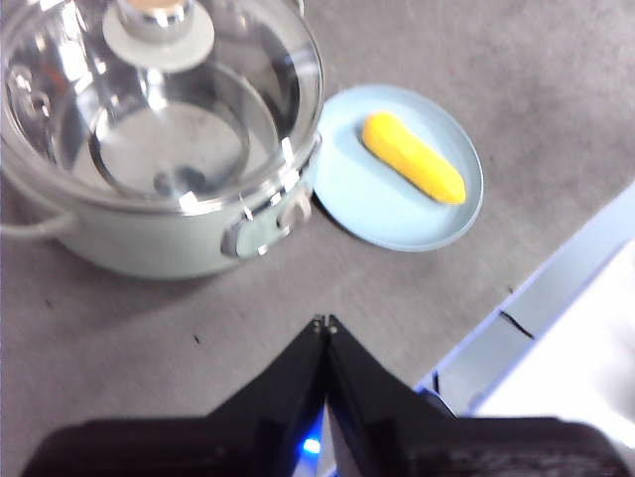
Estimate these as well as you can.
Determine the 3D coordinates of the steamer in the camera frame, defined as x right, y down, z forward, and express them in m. (-0.120, 0.001, 0.310)
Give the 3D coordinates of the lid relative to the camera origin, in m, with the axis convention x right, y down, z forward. (-0.121, -0.116, 0.437)
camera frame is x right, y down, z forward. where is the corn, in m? (0.091, -0.087, 0.470)
